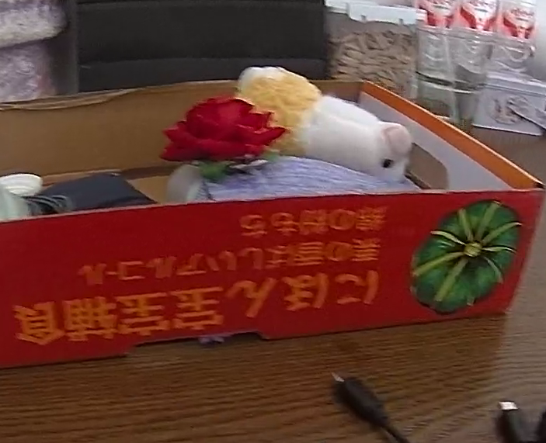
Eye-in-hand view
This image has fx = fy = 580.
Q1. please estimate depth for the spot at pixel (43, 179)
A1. 41.6 centimeters

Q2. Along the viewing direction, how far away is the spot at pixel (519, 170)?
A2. 27.1 centimeters

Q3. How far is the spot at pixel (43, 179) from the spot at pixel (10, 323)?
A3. 22.5 centimeters

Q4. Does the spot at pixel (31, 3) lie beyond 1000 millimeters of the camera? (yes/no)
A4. no

